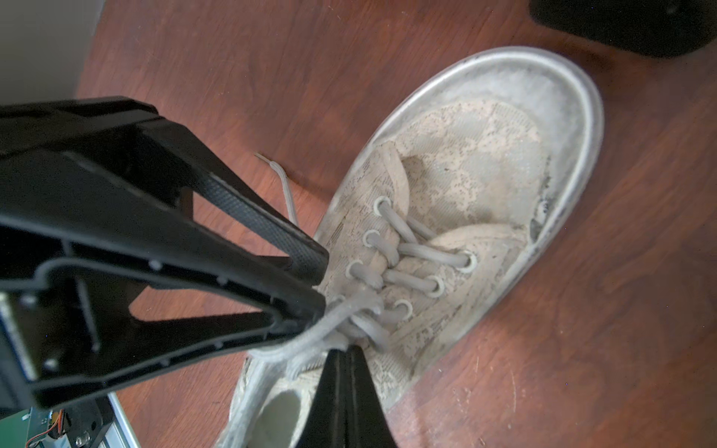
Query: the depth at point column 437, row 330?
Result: Approximately 10.3 cm.
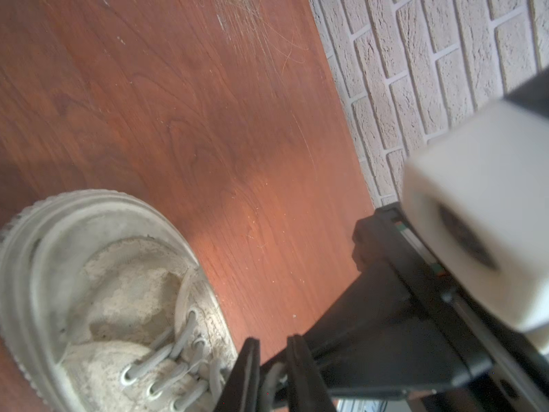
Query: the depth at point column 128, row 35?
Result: Approximately 19.7 cm.
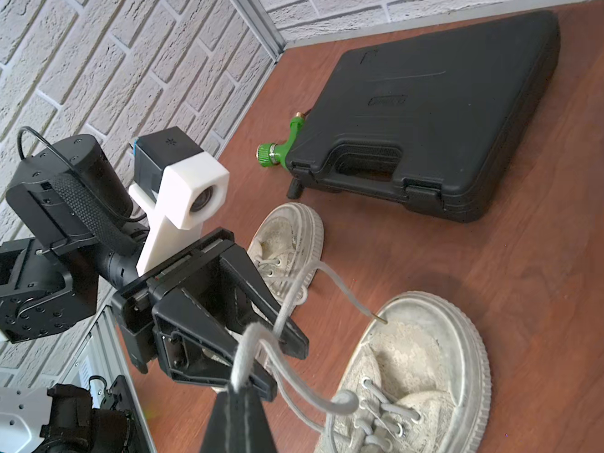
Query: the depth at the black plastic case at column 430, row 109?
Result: Approximately 34.4 cm.
